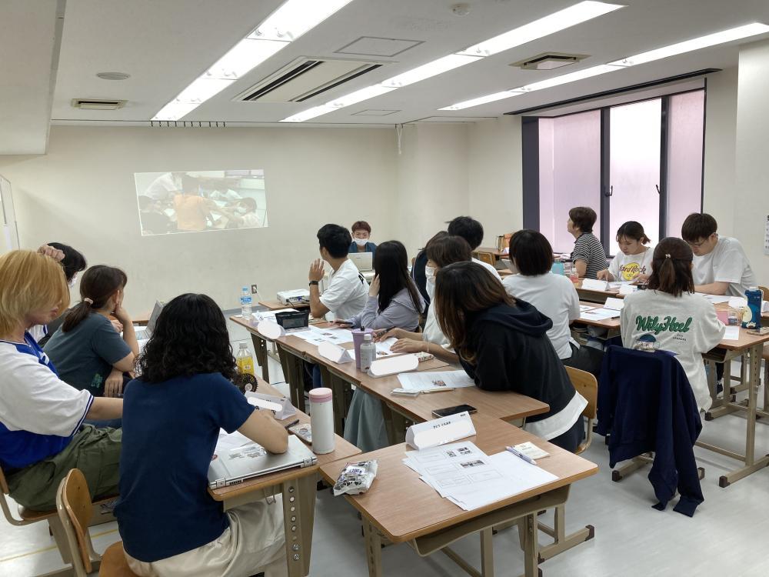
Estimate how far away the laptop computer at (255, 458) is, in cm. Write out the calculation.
Edge pixels: (208, 483), (316, 456)
True size parallel to the image plane ≈ 36.4 cm
Apparent size = √((316 - 208)² + (483 - 456)²) = 111 px
Focal length ≈ 570 px
Distance = focal length · true size / apparent size = 570 · 36.4 / 111 = 186.9 cm
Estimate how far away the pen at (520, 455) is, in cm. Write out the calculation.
Edge pixels: (507, 447), (536, 464)
True size parallel to the image plane ≈ 11.2 cm
Apparent size = √((536 - 507)² + (464 - 447)²) = 34 px
Distance = focal length · true size / apparent size = 570 · 11.2 / 34 = 187.8 cm
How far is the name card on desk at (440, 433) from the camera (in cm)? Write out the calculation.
Edge pixels: (405, 441), (473, 423)
True size parallel to the image plane ≈ 25.1 cm
Apparent size = √((473 - 405)² + (441 - 423)²) = 70 px
Distance = focal length · true size / apparent size = 570 · 25.1 / 70 = 204.4 cm
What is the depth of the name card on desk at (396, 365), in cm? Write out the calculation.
Edge pixels: (367, 372), (419, 361)
True size parallel to the image plane ≈ 26.5 cm
Apparent size = √((419 - 367)² + (372 - 361)²) = 53 px
Distance = focal length · true size / apparent size = 570 · 26.5 / 53 = 285.0 cm
